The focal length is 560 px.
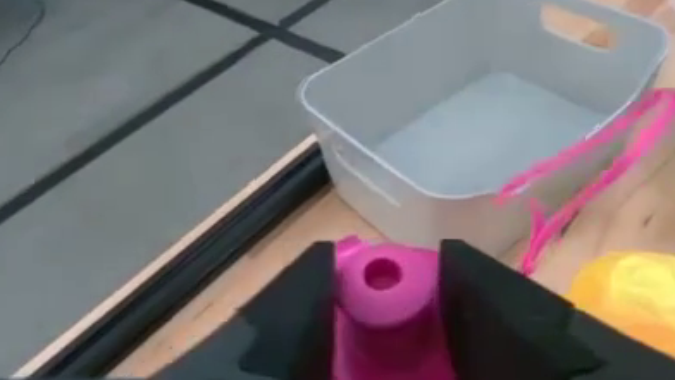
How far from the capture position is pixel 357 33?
213.4cm

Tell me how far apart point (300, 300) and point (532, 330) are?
0.101 feet

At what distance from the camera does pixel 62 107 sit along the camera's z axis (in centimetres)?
209.9

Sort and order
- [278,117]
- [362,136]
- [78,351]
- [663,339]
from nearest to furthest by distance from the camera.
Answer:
1. [663,339]
2. [78,351]
3. [362,136]
4. [278,117]

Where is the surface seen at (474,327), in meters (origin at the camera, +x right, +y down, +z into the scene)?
(0.021, 0.021, 0.086)

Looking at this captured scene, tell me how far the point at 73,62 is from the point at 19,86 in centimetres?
22.8

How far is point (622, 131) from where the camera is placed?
33.2 cm

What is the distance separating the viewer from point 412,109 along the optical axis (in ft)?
1.340

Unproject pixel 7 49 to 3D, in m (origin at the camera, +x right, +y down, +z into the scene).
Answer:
(-1.490, -0.638, 2.489)

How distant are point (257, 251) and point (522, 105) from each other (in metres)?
0.221

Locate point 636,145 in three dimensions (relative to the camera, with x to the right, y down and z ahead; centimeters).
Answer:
(19.7, -3.0, 36.4)

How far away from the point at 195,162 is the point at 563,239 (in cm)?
155.5

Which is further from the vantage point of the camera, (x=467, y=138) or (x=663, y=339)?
(x=467, y=138)

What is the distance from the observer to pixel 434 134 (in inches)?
15.97

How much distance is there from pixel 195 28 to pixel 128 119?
1.949 feet

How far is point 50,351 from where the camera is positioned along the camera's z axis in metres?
0.317

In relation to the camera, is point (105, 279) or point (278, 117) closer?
point (105, 279)

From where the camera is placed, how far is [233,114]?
6.253 ft

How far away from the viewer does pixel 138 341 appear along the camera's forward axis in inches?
12.70

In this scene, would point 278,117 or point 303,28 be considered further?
point 303,28

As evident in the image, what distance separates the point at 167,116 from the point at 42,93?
63.0cm

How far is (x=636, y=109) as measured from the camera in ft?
1.071

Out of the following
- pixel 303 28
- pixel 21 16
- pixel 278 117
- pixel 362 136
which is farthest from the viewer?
pixel 21 16
